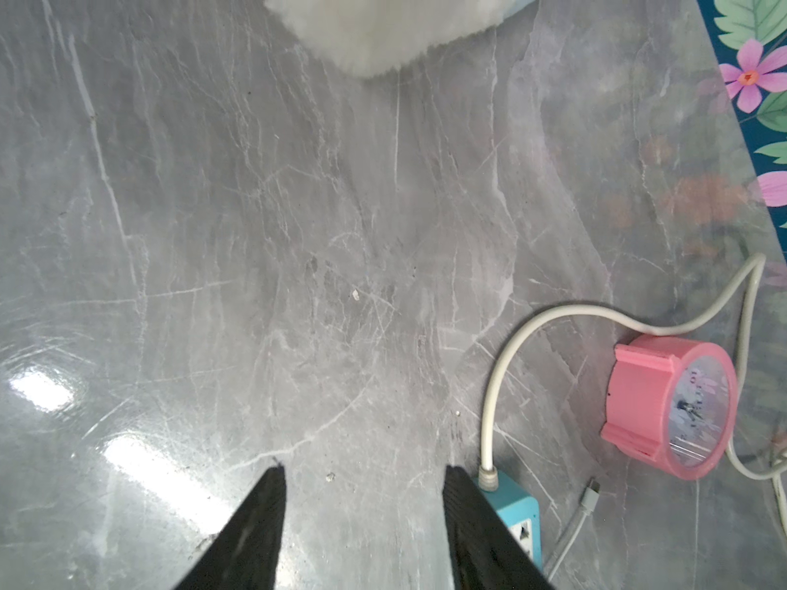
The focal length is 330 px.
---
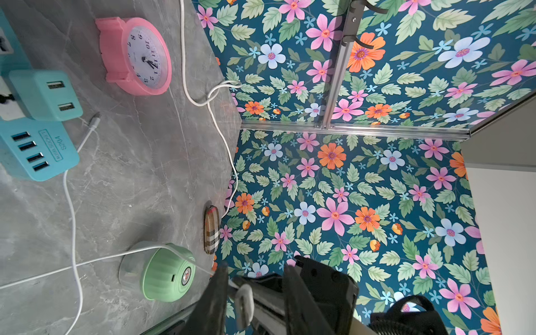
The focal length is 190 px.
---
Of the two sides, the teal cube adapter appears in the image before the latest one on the right.
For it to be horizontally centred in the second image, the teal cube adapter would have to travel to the right.
